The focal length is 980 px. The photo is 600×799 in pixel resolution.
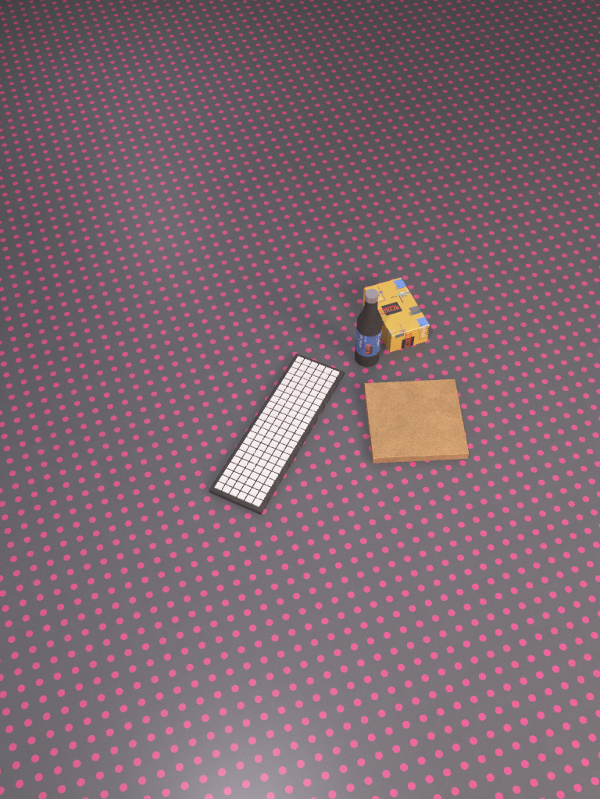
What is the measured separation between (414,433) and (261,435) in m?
0.351

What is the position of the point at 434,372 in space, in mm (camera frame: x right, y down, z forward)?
(327, -65, 2381)

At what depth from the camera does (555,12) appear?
3.278 m

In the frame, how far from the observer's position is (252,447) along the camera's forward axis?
223.7 centimetres

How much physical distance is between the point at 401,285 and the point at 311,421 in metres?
0.450

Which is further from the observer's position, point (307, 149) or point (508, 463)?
point (307, 149)

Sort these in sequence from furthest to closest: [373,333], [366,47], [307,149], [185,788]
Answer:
1. [366,47]
2. [307,149]
3. [373,333]
4. [185,788]

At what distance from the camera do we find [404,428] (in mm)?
2257

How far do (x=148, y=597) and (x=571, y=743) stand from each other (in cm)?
87.9

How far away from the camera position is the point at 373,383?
2334 millimetres

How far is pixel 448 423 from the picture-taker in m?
2.265

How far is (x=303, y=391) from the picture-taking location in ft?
7.636

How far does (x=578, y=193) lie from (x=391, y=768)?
1688mm

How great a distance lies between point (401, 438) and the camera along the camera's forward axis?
2240mm

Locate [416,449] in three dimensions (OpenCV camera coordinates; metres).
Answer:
(0.265, 0.112, 2.224)

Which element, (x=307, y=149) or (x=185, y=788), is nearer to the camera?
(x=185, y=788)

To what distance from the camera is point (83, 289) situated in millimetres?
2547

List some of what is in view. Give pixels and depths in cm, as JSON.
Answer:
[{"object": "box", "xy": [415, 421], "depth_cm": 226.8}, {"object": "keyboard", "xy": [276, 434], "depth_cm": 225.9}]
